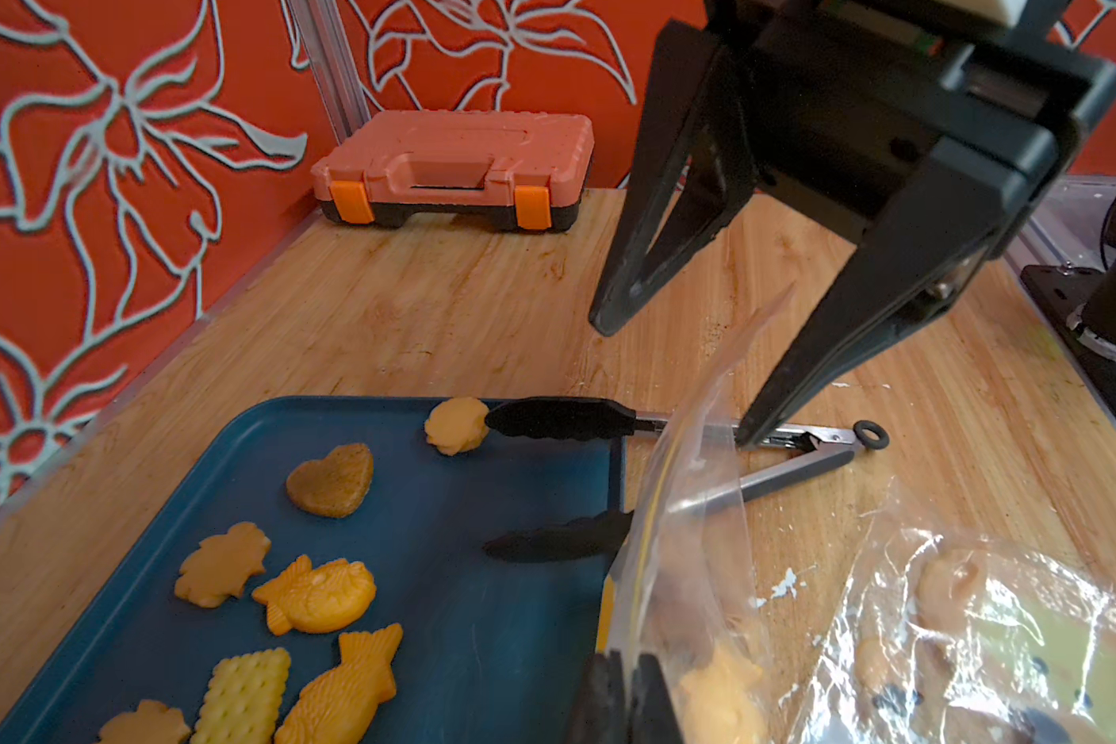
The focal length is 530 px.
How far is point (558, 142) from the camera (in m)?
0.595
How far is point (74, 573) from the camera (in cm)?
30.1
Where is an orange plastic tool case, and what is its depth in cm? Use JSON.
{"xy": [427, 161], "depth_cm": 55.9}
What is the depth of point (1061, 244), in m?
0.535
